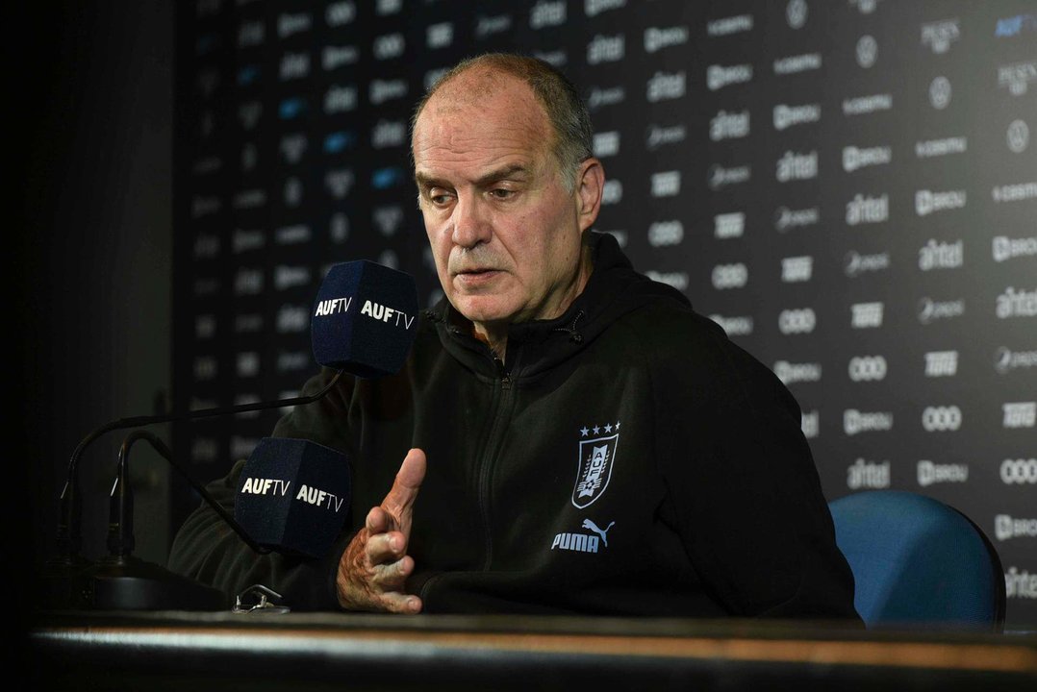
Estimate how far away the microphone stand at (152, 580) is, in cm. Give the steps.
Edges: (144, 429), (144, 611)
Actual size across the line of sight: about 13.3 cm
Size in the image = 611 - 429 = 182 px
Focal length: about 4300 px
Depth = focal length * actual size / size in the image = 4300 * 13.3 / 182 = 314.2 cm
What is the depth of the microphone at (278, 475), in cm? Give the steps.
Edges: (53, 578), (417, 328)
Actual size across the line of sight: about 35.2 cm
Size in the image = sqrt((417 - 53)^2 + (578 - 328)^2) = 442 px
Depth = focal length * actual size / size in the image = 4300 * 35.2 / 442 = 342.4 cm
